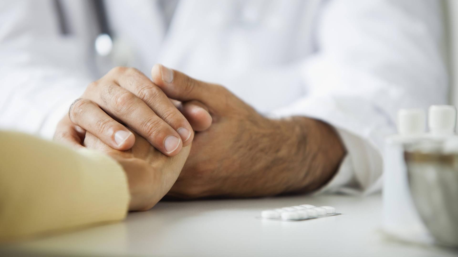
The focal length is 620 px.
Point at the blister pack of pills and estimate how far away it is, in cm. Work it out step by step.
Location: (298, 212)
Edge pixels: (258, 217), (340, 213)
Apparent span = √((340 - 258)² + (217 - 213)²) = 82 px
Real span ≈ 6.5 cm
Depth = focal length × real span / apparent span = 620 × 6.5 / 82 = 49.1 cm
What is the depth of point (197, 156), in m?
0.597
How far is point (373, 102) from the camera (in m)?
0.724
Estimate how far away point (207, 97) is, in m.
0.602
